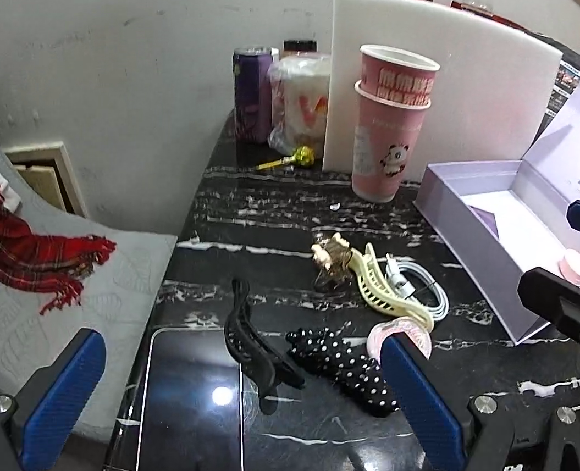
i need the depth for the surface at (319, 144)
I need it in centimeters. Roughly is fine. 46
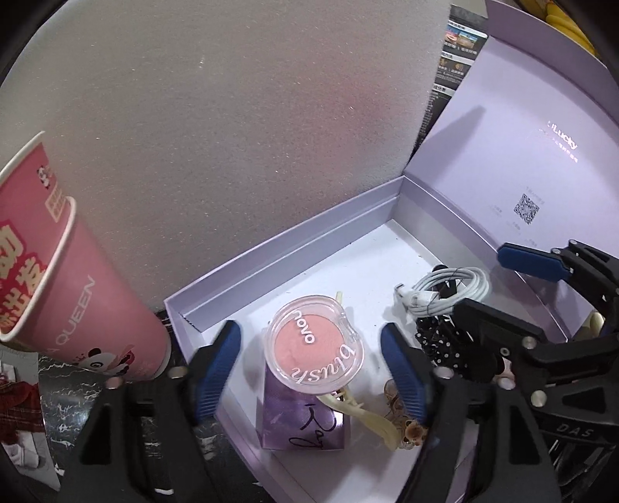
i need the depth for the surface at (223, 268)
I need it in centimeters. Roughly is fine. 14
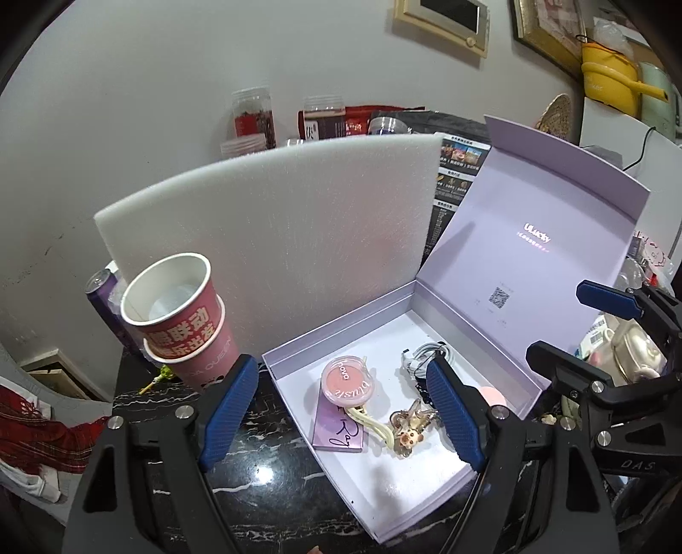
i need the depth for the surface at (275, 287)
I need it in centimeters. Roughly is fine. 26
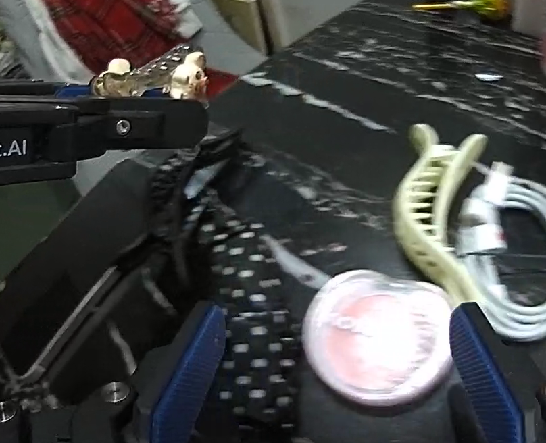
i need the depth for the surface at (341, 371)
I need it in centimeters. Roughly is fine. 14
